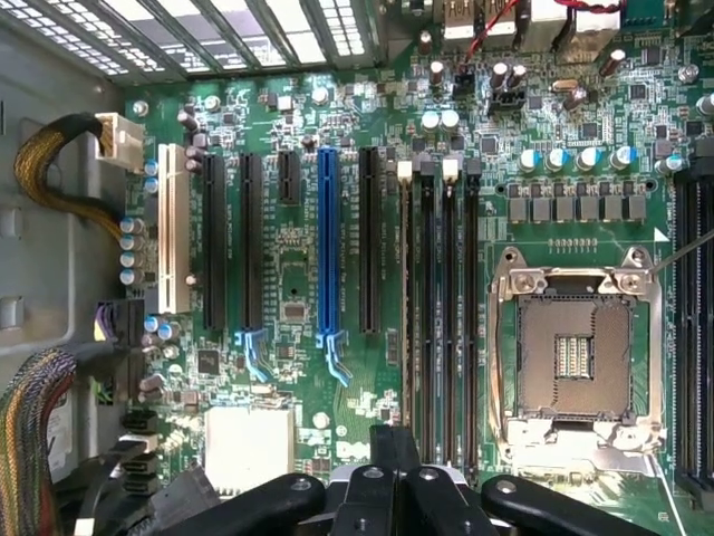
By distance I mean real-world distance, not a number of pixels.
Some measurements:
- the spot at pixel [575, 458] ↔ the spot at pixel [495, 159] distance: 14.4 cm
- camera depth of the spot at pixel [575, 458]: 19.9 cm
- lens-to-spot at pixel [248, 242] distance: 22.3 cm
- lens-to-spot at pixel [170, 260] distance: 22.2 cm
- depth reading for the spot at pixel [416, 354]: 21.6 cm
- the spot at pixel [495, 159] distance from lens: 21.2 cm
- the spot at pixel [65, 243] depth value: 21.1 cm
